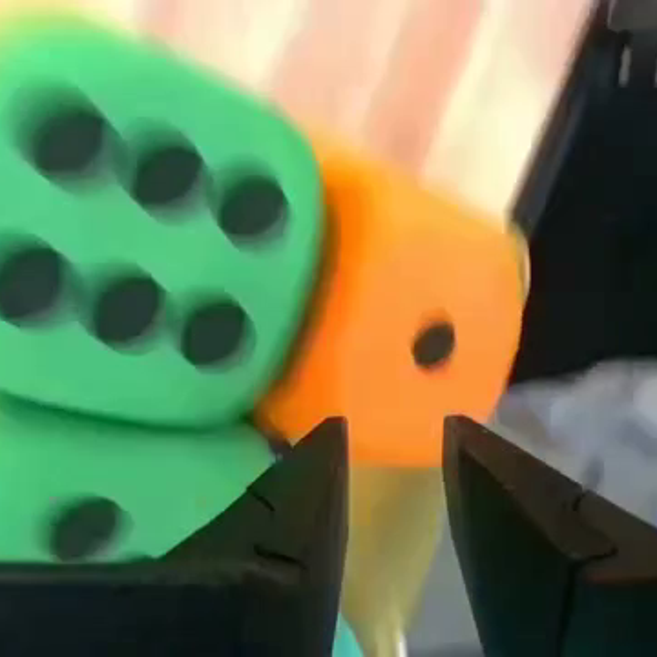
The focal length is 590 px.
the green die at x=114, y=247 depth along approach from the fingertips - 2.1cm
the green die at x=114, y=247 alignment move from the tool axis - 5.7cm left / 3.1cm up
the orange-red die at x=396, y=347 ahead of fingertips along the gripper's axis - 6.0cm
